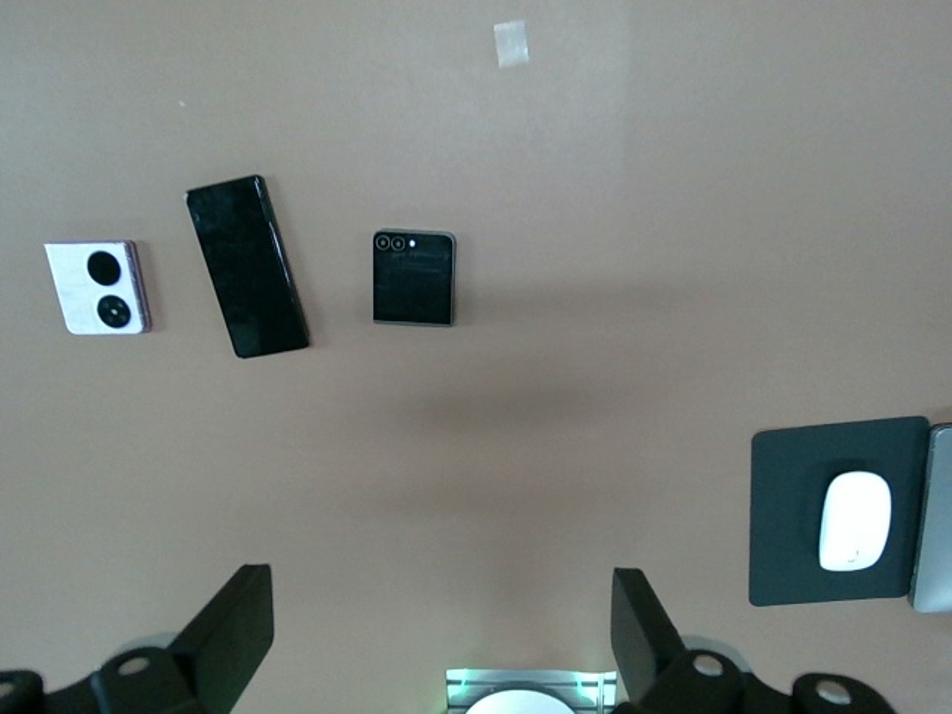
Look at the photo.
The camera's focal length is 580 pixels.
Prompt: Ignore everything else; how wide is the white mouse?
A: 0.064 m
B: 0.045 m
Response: A

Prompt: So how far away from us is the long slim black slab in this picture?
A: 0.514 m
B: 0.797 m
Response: A

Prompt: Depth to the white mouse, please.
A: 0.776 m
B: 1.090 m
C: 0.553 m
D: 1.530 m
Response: C

